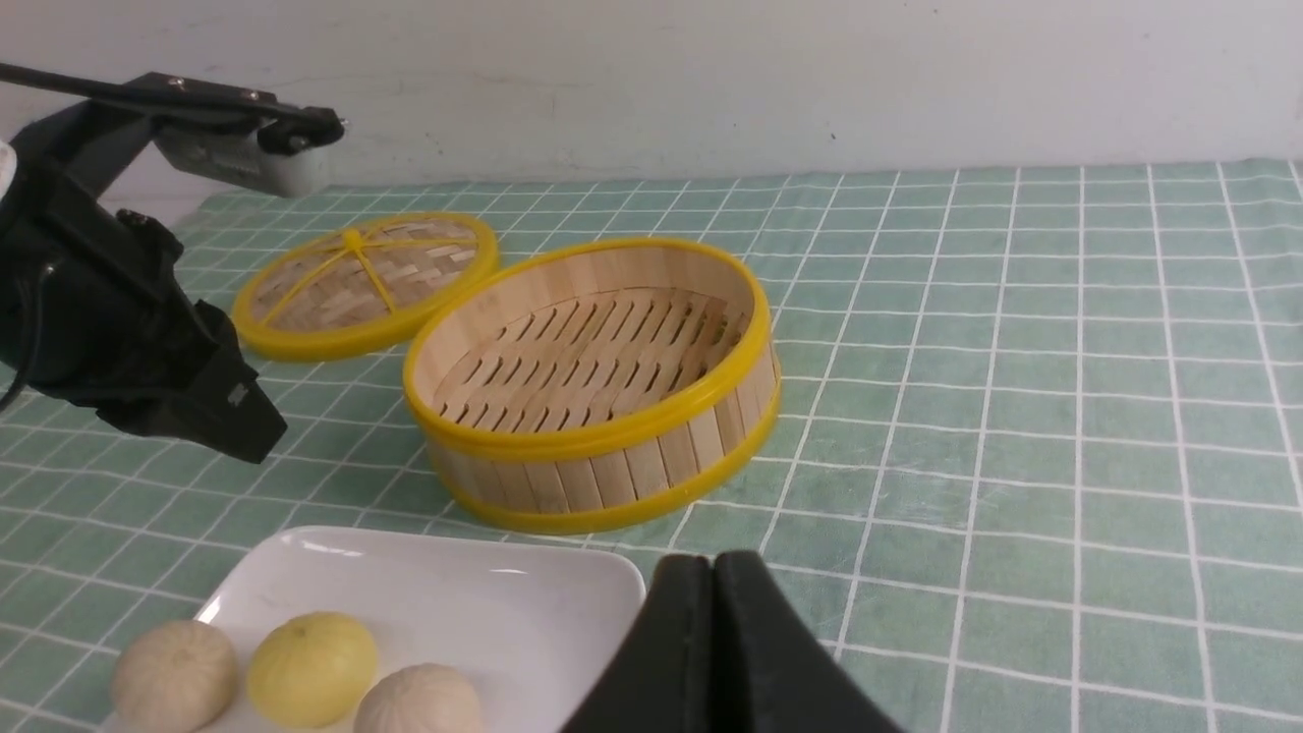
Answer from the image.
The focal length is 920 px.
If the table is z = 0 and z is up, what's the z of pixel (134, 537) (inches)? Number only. 0.0
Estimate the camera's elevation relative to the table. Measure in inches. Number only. 13.9
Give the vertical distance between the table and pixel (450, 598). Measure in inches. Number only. 0.8
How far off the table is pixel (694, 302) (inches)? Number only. 1.4
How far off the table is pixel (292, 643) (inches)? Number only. 2.4
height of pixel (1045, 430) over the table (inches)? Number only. 0.0
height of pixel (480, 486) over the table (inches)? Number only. 1.7
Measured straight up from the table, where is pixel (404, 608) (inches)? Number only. 0.8
